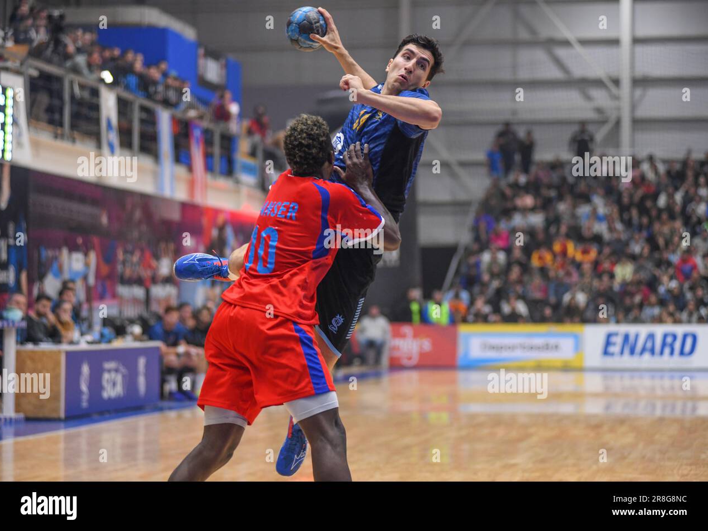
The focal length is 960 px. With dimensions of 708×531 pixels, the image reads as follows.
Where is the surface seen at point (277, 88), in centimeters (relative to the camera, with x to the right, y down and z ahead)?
(-239, -552, 2987)

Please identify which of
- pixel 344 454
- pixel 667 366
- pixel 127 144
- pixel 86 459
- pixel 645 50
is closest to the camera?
pixel 344 454

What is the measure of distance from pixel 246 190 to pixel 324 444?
60.0 ft

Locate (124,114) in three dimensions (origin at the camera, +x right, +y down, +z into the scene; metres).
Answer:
(-4.11, -2.70, 17.16)

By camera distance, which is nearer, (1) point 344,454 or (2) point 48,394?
(1) point 344,454

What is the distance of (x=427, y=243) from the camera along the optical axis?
30751 millimetres

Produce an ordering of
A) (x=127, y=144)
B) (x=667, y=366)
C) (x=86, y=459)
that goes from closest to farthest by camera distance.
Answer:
(x=86, y=459), (x=127, y=144), (x=667, y=366)

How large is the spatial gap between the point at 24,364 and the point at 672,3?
24.4m

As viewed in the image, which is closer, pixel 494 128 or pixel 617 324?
pixel 617 324

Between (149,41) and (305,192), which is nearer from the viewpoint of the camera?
(305,192)

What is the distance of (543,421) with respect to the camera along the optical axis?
1213cm

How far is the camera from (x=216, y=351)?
179 inches

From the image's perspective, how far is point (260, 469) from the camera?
819 cm

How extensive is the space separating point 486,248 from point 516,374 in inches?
251

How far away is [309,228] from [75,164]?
463 inches

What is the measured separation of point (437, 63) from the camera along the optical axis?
5379 mm

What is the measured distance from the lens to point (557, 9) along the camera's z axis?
30.3 m

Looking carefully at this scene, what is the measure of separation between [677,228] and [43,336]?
58.2ft

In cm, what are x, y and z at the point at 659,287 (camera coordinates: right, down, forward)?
(756, 54, 2369)

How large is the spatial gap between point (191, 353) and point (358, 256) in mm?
10127

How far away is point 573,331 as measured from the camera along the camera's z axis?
75.2ft

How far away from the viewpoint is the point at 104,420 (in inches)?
478

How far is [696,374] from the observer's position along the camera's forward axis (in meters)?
21.2
